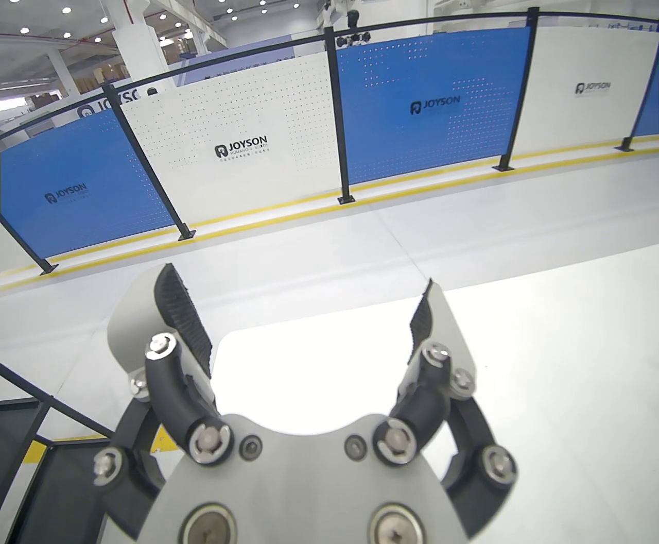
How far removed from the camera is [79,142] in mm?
1621

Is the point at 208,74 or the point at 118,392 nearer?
the point at 118,392

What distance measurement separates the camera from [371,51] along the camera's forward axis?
1550mm

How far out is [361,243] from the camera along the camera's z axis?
5.528 ft

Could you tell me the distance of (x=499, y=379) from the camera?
0.335 meters

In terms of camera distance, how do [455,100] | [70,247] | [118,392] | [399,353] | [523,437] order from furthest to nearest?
[70,247] > [455,100] > [118,392] > [399,353] > [523,437]

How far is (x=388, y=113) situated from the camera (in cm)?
180.0

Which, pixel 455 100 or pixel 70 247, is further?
pixel 70 247

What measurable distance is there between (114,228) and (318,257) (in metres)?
1.842

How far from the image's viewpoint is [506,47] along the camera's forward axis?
1.575 meters

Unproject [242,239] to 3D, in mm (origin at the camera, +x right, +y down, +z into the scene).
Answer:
(-558, -287, 1975)

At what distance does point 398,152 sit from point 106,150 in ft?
7.286

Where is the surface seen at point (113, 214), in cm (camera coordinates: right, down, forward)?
(-167.0, -51.0, 200.3)

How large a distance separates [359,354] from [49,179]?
2592mm

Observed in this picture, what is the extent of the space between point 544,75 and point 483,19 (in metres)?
0.702

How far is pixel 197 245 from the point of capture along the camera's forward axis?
6.614 ft

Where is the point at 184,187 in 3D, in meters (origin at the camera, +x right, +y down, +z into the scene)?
(-1.043, -0.718, 1.982)

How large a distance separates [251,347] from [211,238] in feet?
5.986

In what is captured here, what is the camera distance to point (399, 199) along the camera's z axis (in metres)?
1.996

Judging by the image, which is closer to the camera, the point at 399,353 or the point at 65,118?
the point at 399,353

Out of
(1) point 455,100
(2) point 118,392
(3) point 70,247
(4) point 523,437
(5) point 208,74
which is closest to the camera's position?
(4) point 523,437

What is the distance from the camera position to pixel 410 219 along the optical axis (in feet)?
5.835

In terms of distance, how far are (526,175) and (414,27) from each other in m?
1.442
